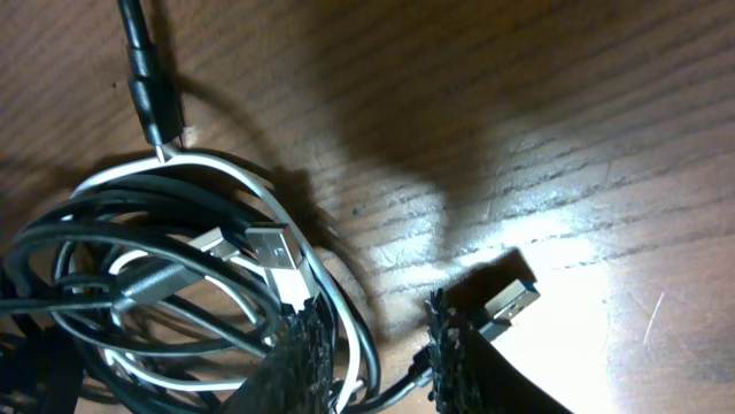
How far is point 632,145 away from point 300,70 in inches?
3.09

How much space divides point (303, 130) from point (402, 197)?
1.25 inches

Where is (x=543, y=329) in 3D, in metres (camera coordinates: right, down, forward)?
(0.054, 0.038, 0.112)

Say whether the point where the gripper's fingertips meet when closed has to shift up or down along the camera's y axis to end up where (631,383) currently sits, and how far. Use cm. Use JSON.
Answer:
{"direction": "down", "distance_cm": 2.1}

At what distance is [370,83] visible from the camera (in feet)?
0.29

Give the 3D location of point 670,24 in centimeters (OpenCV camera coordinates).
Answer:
(5.9, -3.5, 7.1)

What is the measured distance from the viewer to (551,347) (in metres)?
0.12

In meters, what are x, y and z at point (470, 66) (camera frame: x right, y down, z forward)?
(0.023, -0.031, 0.082)

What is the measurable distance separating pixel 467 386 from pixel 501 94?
2.39 inches

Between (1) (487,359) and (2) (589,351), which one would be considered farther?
(2) (589,351)

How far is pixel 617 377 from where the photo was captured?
115 mm

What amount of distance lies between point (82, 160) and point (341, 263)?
0.09 meters

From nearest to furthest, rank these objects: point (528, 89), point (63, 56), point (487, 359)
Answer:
1. point (487, 359)
2. point (528, 89)
3. point (63, 56)

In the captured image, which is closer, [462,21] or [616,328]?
[462,21]

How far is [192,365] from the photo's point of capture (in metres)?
0.16

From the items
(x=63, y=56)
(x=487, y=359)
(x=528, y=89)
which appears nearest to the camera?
(x=487, y=359)

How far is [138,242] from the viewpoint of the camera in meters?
0.10

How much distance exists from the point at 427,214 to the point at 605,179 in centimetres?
4.3

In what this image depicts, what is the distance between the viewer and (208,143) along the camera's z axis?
107 mm

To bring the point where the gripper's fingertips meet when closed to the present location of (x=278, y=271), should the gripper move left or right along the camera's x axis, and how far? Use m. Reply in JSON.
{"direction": "left", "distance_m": 0.024}

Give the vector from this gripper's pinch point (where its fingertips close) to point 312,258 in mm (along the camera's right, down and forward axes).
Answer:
(-15, -20, 12)

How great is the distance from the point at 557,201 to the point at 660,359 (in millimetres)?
62

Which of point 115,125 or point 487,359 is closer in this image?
point 487,359

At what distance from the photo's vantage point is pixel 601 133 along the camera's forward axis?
0.271 feet

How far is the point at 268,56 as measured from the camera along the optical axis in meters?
0.09

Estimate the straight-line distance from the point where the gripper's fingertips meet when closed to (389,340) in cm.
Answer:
3.8

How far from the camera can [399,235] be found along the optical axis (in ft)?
0.35
